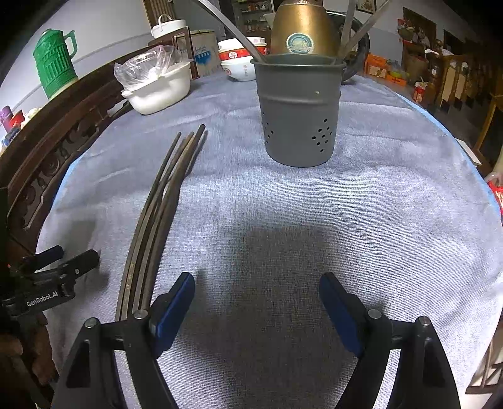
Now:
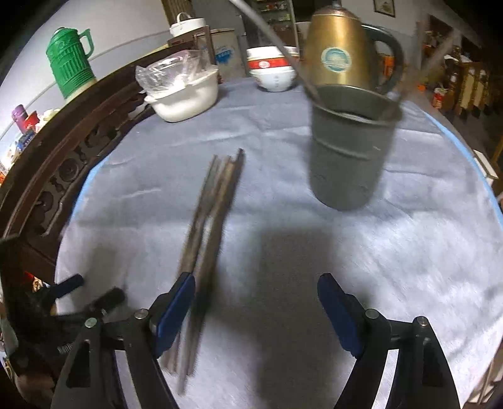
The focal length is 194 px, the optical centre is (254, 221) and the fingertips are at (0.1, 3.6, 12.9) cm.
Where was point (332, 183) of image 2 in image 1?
[282, 137]
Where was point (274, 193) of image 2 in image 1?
[231, 158]
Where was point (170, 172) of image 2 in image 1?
[142, 155]
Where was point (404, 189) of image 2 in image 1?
[367, 148]
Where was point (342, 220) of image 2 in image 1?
[297, 173]
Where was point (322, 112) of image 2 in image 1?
[266, 67]
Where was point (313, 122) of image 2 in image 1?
[258, 82]
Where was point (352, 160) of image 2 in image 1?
[300, 108]
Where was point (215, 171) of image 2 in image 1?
[178, 146]
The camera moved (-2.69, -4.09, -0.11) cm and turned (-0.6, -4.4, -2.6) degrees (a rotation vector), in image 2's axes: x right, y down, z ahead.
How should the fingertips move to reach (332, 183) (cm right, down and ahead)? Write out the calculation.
Same point in image 1: (282, 137)
Lens distortion: too large to triangulate
Depth by eye ≈ 15.4 cm
Right of the camera ≈ 6.6 cm
Down from the camera ≈ -3.3 cm
From the fingertips = (right, down, depth) - fingertips = (6.6, -3.3, 15.4) - (0.1, 3.6, 12.9) = (6.5, -6.9, 2.5) cm
Between the fingers? no
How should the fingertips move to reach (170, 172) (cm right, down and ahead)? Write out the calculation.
Same point in image 1: (142, 155)
Lens distortion: too large to triangulate
Depth by eye ≈ 25.7 cm
Right of the camera ≈ -12.2 cm
Down from the camera ≈ -7.1 cm
From the fingertips = (right, down, depth) - fingertips = (-12.2, -7.1, 25.7) - (0.1, 3.6, 12.9) = (-12.3, -10.7, 12.8) cm
Between the fingers? no
